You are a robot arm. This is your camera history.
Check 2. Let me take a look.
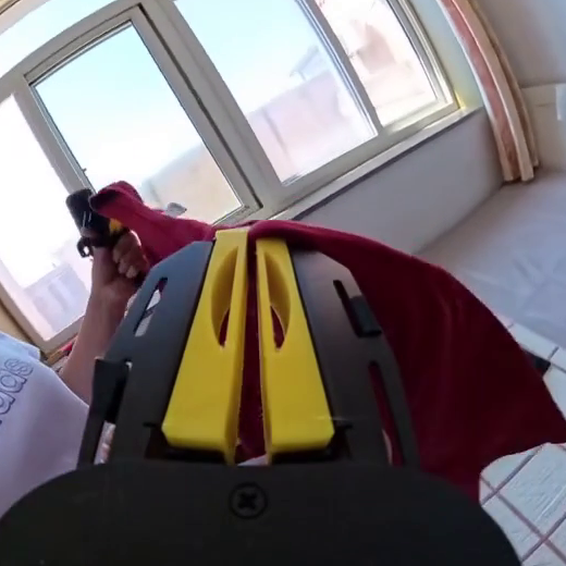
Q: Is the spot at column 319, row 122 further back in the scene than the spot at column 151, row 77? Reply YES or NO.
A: YES
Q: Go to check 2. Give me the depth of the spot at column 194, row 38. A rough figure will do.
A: About 1.1 metres
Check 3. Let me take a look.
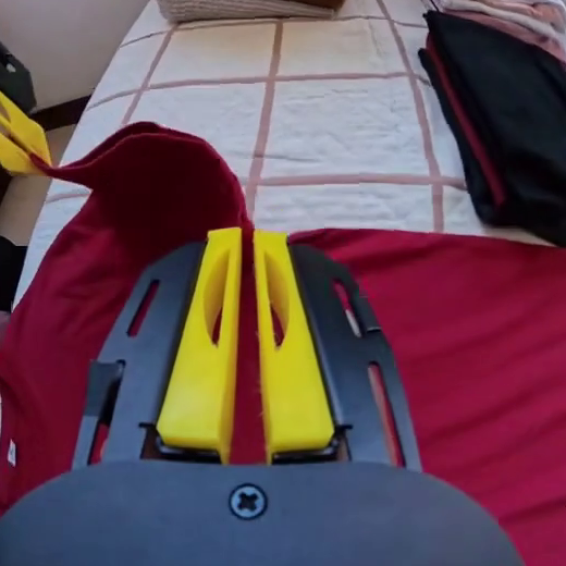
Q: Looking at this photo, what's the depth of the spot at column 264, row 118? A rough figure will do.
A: About 0.4 metres
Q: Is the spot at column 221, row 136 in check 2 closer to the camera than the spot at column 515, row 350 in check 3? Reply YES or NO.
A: NO
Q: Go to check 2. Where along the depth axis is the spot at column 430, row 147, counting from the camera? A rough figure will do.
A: About 1.3 metres
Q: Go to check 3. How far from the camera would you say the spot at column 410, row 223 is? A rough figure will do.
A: About 0.3 metres
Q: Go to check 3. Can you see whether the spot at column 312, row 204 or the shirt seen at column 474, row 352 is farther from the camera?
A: The spot at column 312, row 204
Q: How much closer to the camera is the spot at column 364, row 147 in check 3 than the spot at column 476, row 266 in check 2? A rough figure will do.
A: 0.9 metres
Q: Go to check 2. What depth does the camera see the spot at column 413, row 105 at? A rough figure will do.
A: About 1.5 metres
